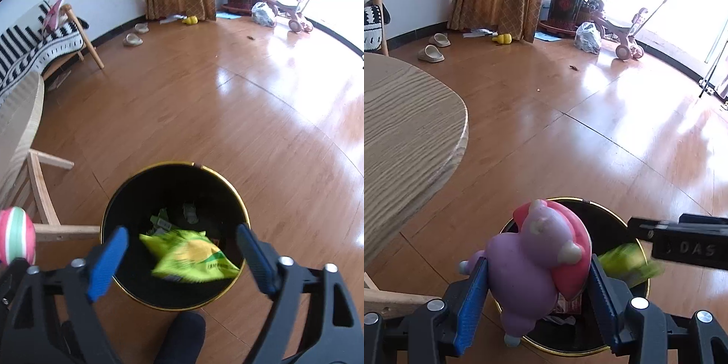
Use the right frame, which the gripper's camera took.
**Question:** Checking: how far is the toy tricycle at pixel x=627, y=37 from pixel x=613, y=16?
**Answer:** Best guess: 41 cm.

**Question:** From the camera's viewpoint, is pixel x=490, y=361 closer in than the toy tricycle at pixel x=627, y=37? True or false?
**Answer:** true

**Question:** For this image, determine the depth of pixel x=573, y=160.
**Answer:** Its depth is about 81 cm.

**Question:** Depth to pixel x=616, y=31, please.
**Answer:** Approximately 177 cm.

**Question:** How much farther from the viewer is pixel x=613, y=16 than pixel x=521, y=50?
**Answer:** Depth difference is 44 cm.

